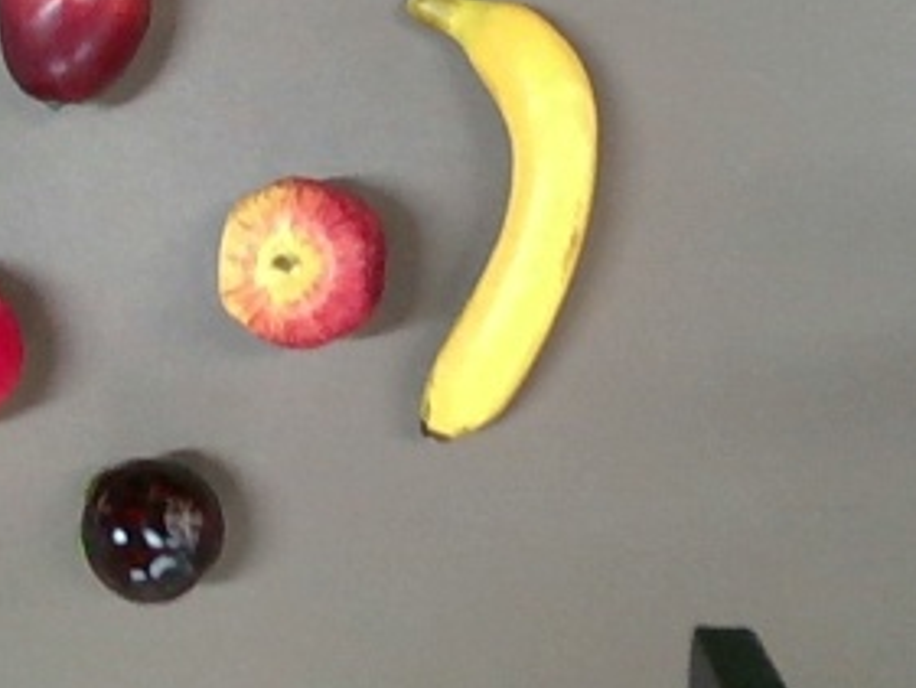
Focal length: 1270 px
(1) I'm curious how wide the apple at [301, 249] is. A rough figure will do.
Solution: 6 cm.
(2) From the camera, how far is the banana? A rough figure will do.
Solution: 51 cm.
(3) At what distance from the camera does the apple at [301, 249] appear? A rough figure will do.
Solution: 50 cm.
